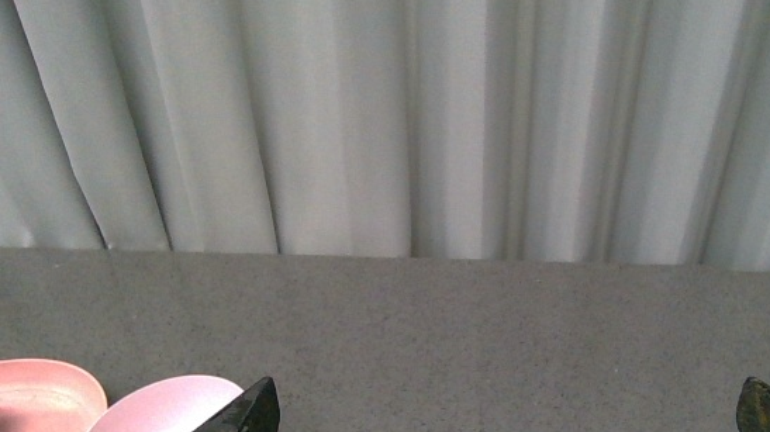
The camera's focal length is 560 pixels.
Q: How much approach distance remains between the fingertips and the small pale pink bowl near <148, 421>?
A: ~24.6 centimeters
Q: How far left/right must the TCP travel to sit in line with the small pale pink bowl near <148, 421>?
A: left by 25.1 centimeters
